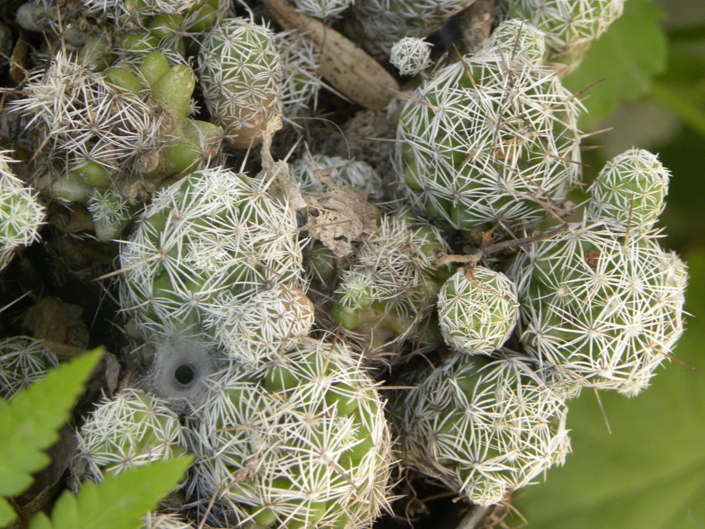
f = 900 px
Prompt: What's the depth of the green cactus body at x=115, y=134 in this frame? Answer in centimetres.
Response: approximately 15.9cm

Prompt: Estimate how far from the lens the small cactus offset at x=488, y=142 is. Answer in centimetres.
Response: approximately 16.7cm

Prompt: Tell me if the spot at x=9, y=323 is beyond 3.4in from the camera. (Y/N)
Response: Y

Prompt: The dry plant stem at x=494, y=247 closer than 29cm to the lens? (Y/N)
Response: Y

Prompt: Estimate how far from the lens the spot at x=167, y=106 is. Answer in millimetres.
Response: approximately 163mm

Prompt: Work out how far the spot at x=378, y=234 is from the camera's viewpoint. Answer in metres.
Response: approximately 0.176m

